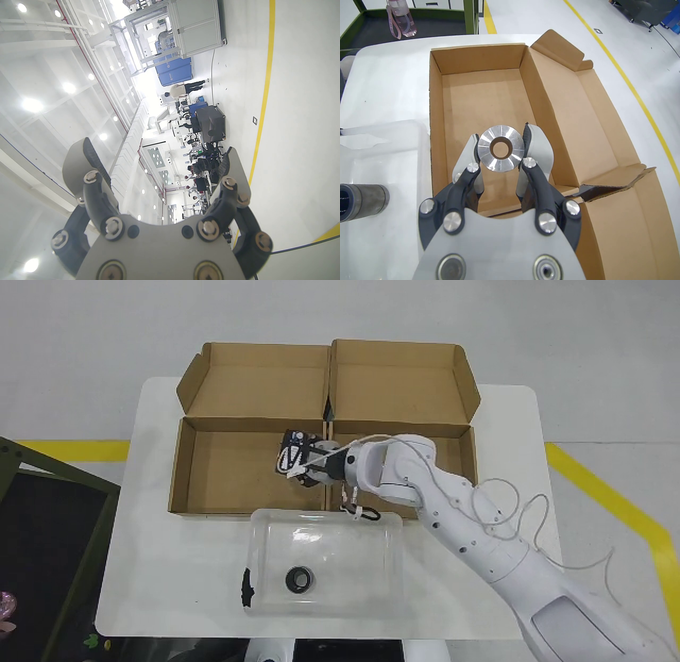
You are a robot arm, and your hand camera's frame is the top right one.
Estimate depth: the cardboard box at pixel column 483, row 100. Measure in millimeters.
~298 mm
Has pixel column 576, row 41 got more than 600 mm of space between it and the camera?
yes
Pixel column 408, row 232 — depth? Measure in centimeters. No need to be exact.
~20 cm
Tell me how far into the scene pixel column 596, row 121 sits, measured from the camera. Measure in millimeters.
~329 mm
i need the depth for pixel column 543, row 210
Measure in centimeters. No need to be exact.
~6 cm
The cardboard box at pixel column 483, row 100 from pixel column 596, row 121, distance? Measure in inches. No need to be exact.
~12 in
